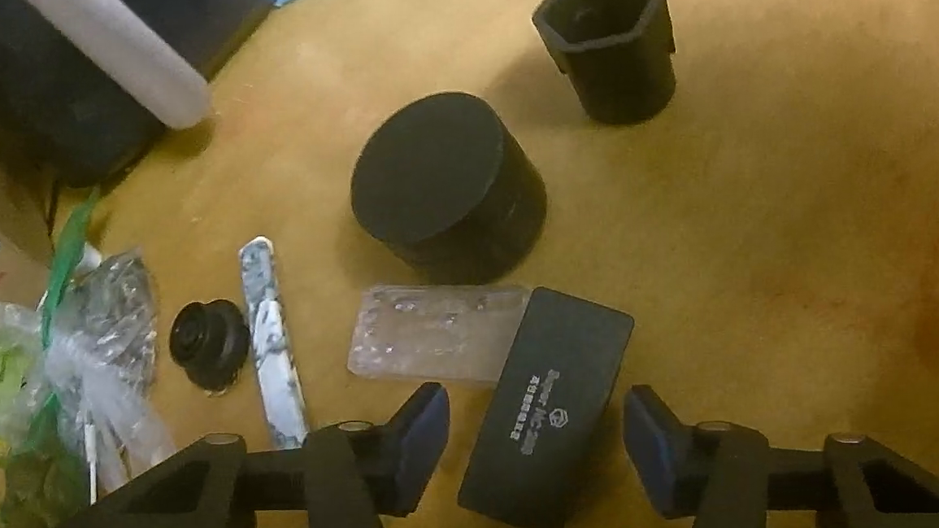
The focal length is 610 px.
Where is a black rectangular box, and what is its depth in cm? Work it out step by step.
Pixel: (522, 479)
Edges: (507, 522), (584, 300)
Size in pixels = √((584 − 507)² + (522 − 300)²) = 235 px
Real size ≈ 6.8 cm
Distance = focal length × real size ÷ size in pixels = 610 × 6.8 ÷ 235 = 17.7 cm
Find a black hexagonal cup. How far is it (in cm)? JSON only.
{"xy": [603, 20], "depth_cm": 20.8}
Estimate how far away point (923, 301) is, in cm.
15.9
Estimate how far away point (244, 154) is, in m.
0.301
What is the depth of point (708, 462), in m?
0.101
